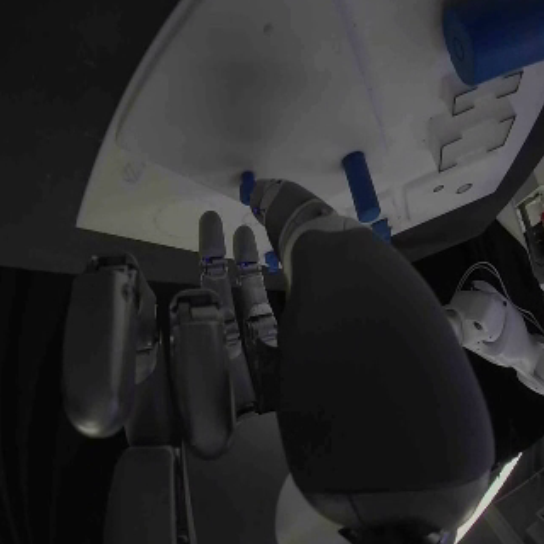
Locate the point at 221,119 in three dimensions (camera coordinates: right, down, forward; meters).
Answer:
(-0.024, -0.056, 0.096)

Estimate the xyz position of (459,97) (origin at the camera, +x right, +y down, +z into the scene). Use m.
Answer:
(0.110, -0.086, 0.092)

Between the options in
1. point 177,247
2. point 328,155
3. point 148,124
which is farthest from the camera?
point 177,247

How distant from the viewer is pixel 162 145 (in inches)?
3.87

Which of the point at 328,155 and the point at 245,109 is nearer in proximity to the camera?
the point at 245,109

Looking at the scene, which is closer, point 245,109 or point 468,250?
point 245,109

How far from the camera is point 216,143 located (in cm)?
10.8

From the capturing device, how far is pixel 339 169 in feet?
0.488

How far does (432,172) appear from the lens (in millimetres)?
188

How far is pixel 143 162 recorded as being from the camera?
0.121 meters

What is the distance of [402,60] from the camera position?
0.086m

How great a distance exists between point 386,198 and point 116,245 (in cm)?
28.0

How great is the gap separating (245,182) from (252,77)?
0.184 feet

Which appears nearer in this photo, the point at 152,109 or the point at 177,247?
the point at 152,109

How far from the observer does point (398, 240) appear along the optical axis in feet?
1.305

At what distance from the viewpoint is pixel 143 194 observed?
0.147 meters

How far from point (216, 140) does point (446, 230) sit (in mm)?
519

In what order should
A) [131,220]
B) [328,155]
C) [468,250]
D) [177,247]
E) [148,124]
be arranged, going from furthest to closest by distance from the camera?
[468,250]
[177,247]
[131,220]
[328,155]
[148,124]

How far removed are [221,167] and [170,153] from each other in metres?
0.030

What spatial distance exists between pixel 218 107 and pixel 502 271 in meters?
1.457

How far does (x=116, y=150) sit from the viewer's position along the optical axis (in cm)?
10.7

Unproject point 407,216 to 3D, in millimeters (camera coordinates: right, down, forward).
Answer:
(183, -62, 273)

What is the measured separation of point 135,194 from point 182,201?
0.119ft
